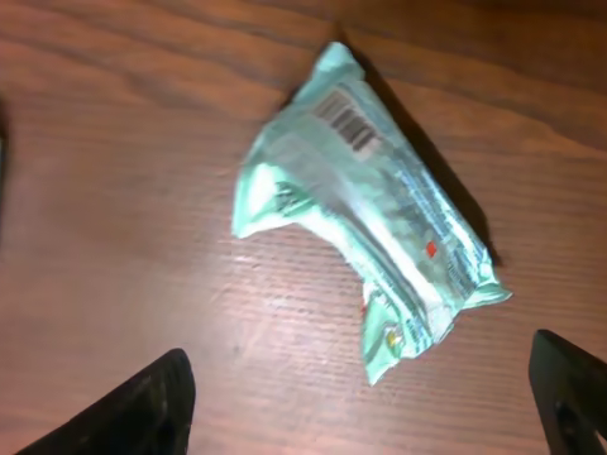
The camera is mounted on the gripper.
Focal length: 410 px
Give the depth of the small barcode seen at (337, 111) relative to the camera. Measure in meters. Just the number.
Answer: 0.147
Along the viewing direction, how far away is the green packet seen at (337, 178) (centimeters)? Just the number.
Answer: 14.2
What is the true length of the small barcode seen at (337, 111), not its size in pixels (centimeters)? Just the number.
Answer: 2.5
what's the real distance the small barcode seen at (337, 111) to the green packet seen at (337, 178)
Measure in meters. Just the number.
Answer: 0.025
